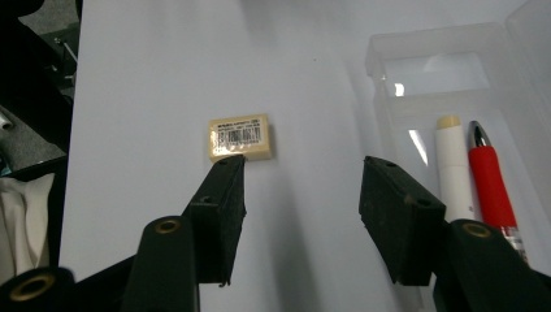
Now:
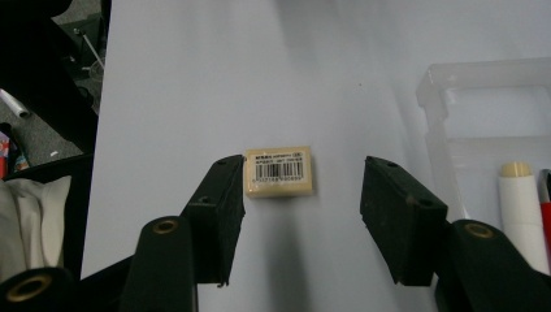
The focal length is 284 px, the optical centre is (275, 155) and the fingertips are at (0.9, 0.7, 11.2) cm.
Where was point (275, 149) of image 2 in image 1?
[235, 118]
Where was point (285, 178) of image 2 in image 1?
[244, 142]
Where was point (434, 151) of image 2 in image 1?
[380, 113]
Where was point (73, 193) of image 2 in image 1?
[55, 186]
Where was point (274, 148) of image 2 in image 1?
[234, 117]
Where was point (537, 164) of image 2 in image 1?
[466, 116]
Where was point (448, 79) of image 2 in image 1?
[390, 47]
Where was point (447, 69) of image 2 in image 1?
[388, 38]
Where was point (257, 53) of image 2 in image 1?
[222, 38]
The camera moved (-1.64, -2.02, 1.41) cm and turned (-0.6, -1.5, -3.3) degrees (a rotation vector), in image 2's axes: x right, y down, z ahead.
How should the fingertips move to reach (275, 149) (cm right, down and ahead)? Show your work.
In image 1: (235, 118)
Lens distortion: small
Corrected for the turn = (235, 118) rotated by (0.6, 1.5, 3.3) degrees = (245, 113)
Disparity in y = 113 − 149 = -36 px
Pixels from centre = 113 − 155 = -42 px
Depth = (focal length × move down − pixels from centre × move ahead) / disparity = (284 × (-2.02) − (-42) × 1.41) / (-36) = (-573.68 − (-59.22)) / (-36) = -514.46 / (-36) = 14.3 cm
Right of the camera = (x − centre x) × depth / focal length = (275 − 275) × 14.3 / 284 = 0.0 cm
Down from the camera = (y − centre y) × depth / focal length = (149 − 155) × 14.3 / 284 = -0.3 cm
From the fingertips = (right, down, depth) − fingertips = (0.0, -0.3, 14.3) − (0.9, 0.7, 11.2) = (-0.9, -1.0, 3.1) cm
If I closed now, would that point be between the fingertips? no
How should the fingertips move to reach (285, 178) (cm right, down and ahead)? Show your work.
In image 1: (244, 142)
Lens distortion: small
Corrected for the turn = (244, 142) rotated by (0.6, 1.5, 3.3) degrees = (252, 138)
Disparity in y = 138 − 178 = -40 px
Pixels from centre = 138 − 155 = -17 px
Depth = (focal length × move down − pixels from centre × move ahead) / disparity = (284 × (-2.02) − (-17) × 1.41) / (-40) = (-573.68 − (-23.97)) / (-40) = -549.71 / (-40) = 13.7 cm
Right of the camera = (x − centre x) × depth / focal length = (285 − 275) × 13.7 / 284 = 0.5 cm
Down from the camera = (y − centre y) × depth / focal length = (178 − 155) × 13.7 / 284 = 1.1 cm
From the fingertips = (right, down, depth) − fingertips = (0.5, 1.1, 13.7) − (0.9, 0.7, 11.2) = (-0.4, 0.4, 2.5) cm
If I closed now, would that point be between the fingertips? no
